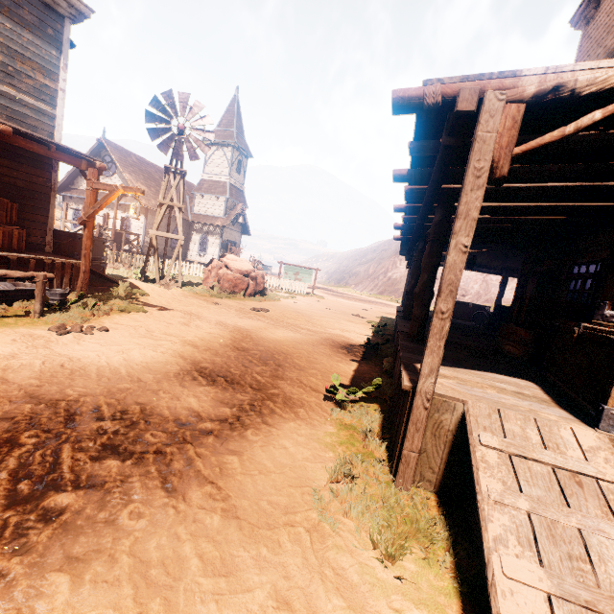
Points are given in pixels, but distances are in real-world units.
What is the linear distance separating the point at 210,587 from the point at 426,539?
58.6 inches

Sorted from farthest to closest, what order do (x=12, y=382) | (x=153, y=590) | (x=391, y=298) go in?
(x=391, y=298), (x=12, y=382), (x=153, y=590)

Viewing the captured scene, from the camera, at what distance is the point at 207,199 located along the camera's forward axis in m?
32.3

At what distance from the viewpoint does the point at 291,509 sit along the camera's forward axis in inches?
95.7

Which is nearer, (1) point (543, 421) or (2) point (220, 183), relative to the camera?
(1) point (543, 421)

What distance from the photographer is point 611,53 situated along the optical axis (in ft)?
27.2

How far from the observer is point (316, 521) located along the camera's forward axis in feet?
7.73

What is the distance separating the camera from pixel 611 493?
2.11 m

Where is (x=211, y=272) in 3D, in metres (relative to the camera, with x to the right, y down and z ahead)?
(-5.20, -1.85, 16.72)

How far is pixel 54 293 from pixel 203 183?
28.9 metres

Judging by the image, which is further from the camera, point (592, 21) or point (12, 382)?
point (592, 21)

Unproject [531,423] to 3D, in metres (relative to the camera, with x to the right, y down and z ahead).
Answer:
(1.90, 0.99, 2.60)

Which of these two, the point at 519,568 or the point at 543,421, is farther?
the point at 543,421

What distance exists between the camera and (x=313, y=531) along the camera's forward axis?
7.41 feet

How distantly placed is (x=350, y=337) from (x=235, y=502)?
317 inches

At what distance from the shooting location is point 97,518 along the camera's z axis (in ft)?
6.73

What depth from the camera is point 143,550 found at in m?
1.90

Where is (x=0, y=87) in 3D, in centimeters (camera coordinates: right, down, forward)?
(-779, -557, 780)

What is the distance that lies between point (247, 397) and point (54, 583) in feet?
8.77

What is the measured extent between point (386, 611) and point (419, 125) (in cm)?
419

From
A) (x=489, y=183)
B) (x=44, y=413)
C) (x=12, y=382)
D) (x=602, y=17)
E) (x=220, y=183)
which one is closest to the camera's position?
(x=489, y=183)

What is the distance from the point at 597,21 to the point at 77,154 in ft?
52.7

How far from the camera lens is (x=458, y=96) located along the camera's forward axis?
8.46ft
